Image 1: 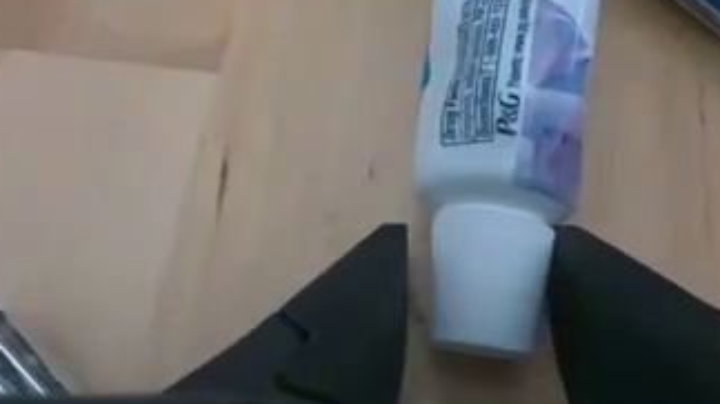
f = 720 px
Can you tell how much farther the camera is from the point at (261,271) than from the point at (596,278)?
29 mm
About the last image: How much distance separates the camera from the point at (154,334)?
113 mm
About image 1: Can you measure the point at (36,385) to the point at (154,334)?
16 mm
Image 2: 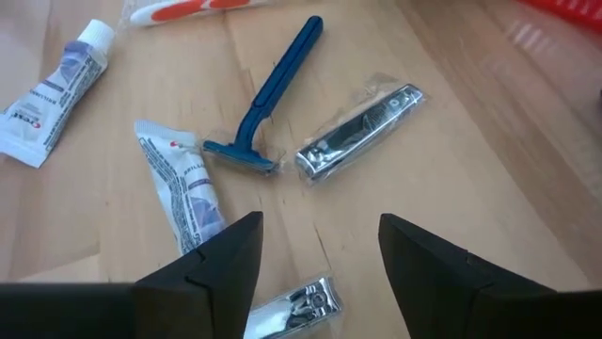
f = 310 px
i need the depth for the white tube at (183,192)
135 mm
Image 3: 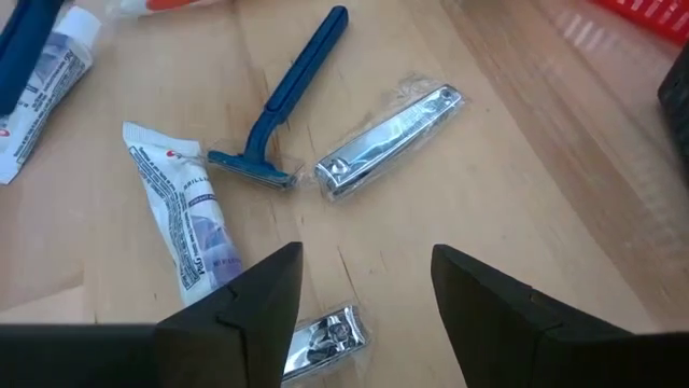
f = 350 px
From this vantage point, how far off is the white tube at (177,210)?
132 mm
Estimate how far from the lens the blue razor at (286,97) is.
158 mm
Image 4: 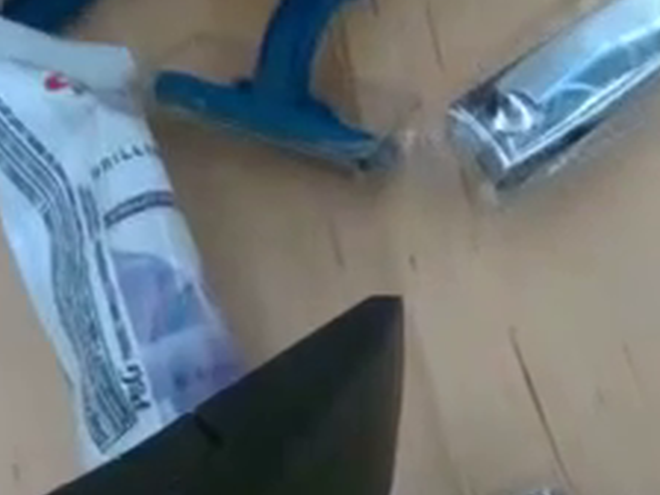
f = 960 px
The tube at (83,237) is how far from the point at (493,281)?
59 mm
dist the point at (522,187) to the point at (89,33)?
88 mm
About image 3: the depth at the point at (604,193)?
143 mm
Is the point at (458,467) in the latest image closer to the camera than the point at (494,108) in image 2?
yes
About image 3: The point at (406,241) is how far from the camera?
140 mm
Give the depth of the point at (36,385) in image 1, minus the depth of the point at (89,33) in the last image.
-76 mm
